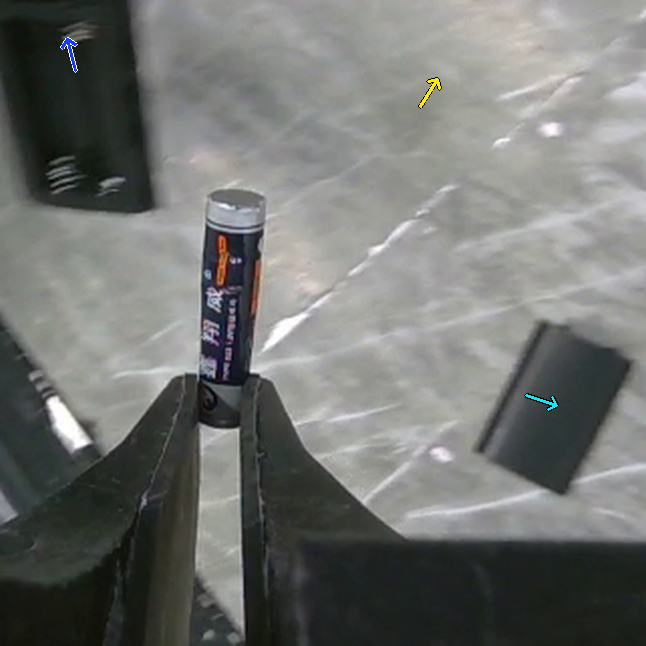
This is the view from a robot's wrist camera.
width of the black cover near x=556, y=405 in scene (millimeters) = 39
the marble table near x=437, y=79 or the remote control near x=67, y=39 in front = remote control
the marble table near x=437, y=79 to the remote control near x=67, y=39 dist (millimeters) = 194
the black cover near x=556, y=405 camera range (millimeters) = 318
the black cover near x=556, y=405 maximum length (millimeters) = 62
